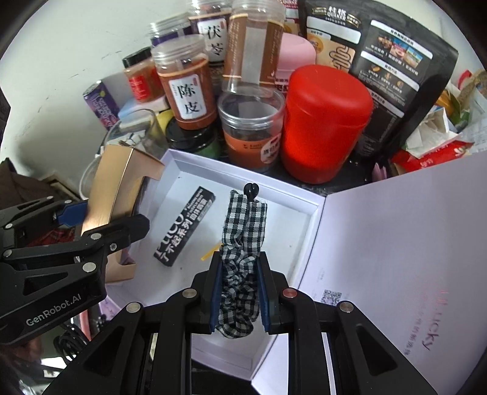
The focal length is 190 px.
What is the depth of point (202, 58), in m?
0.148
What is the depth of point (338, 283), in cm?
12.7
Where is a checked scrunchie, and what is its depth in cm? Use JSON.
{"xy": [243, 230], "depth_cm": 10.9}
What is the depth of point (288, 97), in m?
0.181
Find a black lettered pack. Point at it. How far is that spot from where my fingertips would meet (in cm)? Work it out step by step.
Where the fingertips would meet: pixel (241, 258), depth ≈ 12.9 cm
Black lettered pack: pixel (185, 226), depth ≈ 23.8 cm
Ahead = object depth - fingertip depth = 23.8 - 12.9 = 10.9 cm
Right of the fingertips ≈ -7.2 cm
Down from the fingertips ≈ -1.1 cm
Straight-line distance = sqrt(ahead^2 + right^2 + down^2) = sqrt(10.9^2 + (-7.2)^2 + (-1.1)^2) = 13.1 cm
